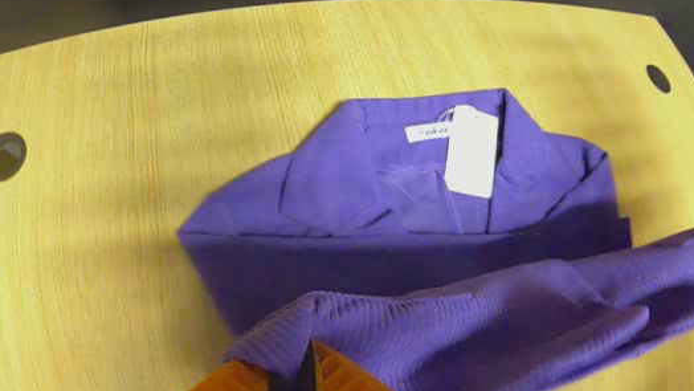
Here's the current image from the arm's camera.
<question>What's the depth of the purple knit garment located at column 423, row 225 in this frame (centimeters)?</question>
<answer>38.0 centimeters.</answer>
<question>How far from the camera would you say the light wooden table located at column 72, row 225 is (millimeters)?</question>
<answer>327 millimeters.</answer>
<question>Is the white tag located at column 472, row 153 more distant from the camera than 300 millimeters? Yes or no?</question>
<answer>Yes.</answer>
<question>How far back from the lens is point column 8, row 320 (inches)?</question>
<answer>11.0 inches.</answer>
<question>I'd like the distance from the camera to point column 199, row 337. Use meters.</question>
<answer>0.317 meters.</answer>
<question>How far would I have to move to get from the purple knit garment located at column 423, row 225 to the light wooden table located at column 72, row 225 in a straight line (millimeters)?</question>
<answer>322 millimeters.</answer>
